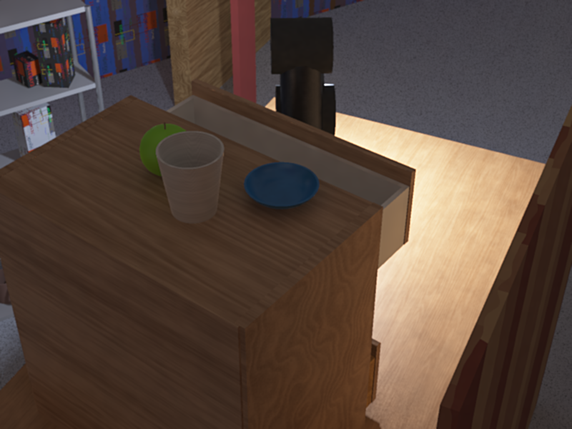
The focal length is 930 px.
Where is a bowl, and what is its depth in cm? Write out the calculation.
Pixel: (281, 185)
Edge pixels: (244, 185), (318, 185)
Span in the image = 318 - 244 = 74 px
Actual span ≈ 10.1 cm
Distance = focal length * actual span / span in the image = 930 * 10.1 / 74 = 126.9 cm
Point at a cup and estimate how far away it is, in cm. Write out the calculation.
Pixel: (193, 183)
Edge pixels: (181, 220), (192, 131)
Span in the image = sqrt((192 - 181)^2 + (220 - 131)^2) = 90 px
Actual span ≈ 11.9 cm
Distance = focal length * actual span / span in the image = 930 * 11.9 / 90 = 123.0 cm
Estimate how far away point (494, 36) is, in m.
4.44
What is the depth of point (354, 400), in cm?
146.0
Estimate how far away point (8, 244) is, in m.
1.35
